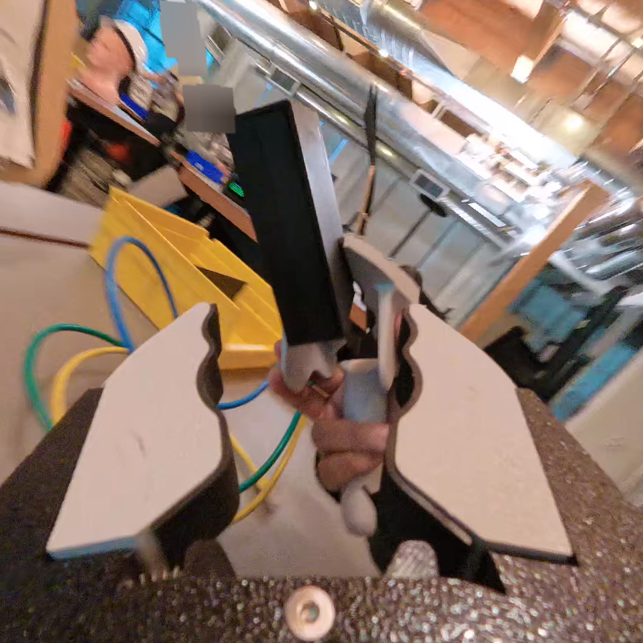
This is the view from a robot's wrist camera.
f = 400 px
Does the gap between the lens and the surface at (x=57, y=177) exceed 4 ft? yes
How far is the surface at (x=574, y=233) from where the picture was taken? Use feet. The camera is 12.6 ft from the surface at (x=574, y=233).
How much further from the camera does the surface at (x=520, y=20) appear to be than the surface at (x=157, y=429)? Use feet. 12.1 ft farther.
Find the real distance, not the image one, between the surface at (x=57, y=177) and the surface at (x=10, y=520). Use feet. It's about 9.1 ft.
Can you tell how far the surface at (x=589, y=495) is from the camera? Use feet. 0.2 ft.
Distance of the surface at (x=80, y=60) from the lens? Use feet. Around 6.6 ft.
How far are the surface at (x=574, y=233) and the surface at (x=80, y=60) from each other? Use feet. About 13.2 ft, straight-line.
